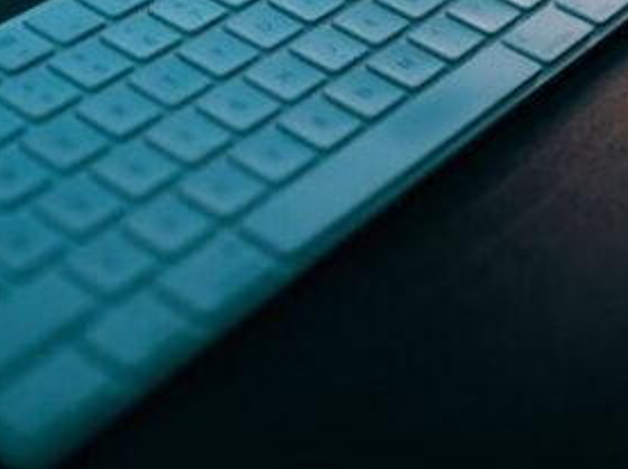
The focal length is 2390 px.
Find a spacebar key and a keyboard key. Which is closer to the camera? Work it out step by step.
Spacebar key: pixel (388, 152), depth ≈ 55.1 cm
Keyboard key: pixel (7, 331), depth ≈ 48.9 cm
Comparison: 48.9 < 55.1
Closer: keyboard key
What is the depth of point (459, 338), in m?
0.512
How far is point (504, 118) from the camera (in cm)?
57.7
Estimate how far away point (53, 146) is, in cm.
54.0
